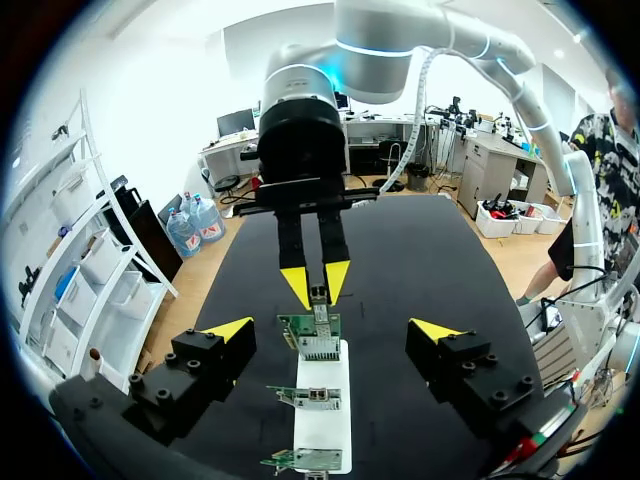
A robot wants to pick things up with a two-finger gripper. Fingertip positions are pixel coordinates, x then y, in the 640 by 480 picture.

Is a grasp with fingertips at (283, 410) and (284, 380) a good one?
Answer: Yes

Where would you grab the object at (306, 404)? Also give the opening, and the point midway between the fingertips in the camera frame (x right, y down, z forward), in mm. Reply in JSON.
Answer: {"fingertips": [[292, 375], [313, 416]], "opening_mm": 58, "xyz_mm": [-31, 172, 192]}

